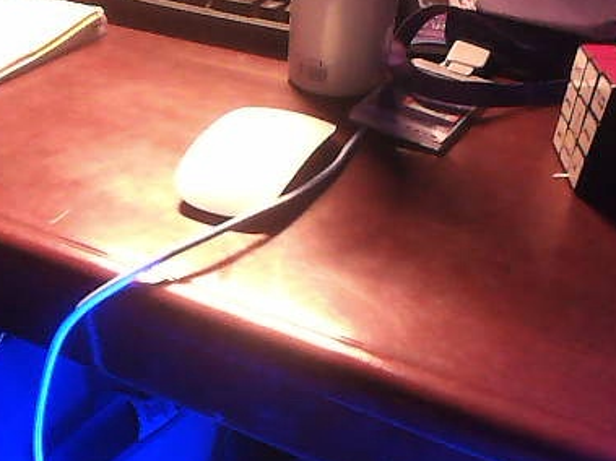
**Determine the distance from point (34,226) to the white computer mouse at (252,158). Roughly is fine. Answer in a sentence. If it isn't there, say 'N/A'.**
In the real scene, point (34,226) and the white computer mouse at (252,158) are separated by 0.11 m, point to point.

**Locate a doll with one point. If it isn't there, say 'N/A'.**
N/A

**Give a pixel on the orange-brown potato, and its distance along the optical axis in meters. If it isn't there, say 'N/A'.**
N/A

